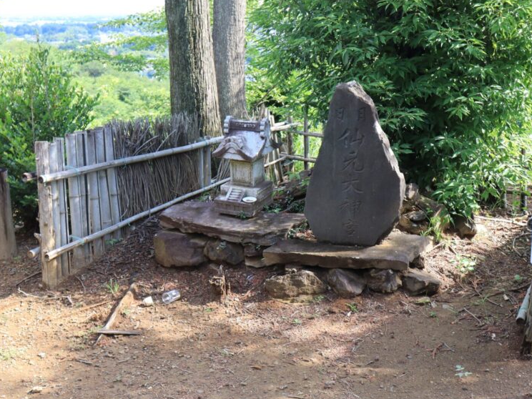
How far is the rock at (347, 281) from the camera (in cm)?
530.5
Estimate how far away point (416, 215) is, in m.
6.309
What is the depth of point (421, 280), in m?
5.359
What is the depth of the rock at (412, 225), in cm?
626.2
